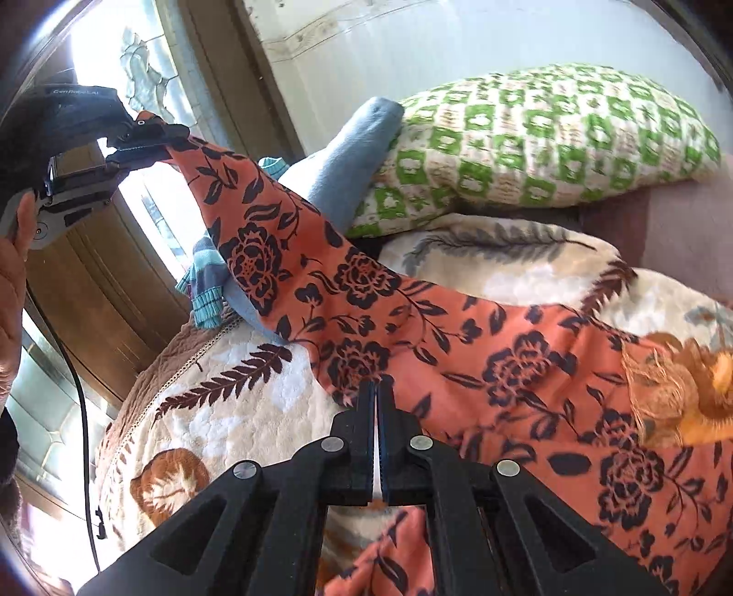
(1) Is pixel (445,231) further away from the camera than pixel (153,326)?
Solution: No
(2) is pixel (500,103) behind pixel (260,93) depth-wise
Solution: No
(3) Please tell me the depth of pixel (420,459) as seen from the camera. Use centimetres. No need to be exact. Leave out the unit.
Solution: 7
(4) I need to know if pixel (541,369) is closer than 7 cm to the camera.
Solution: No
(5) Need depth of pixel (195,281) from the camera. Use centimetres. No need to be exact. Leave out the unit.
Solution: 34
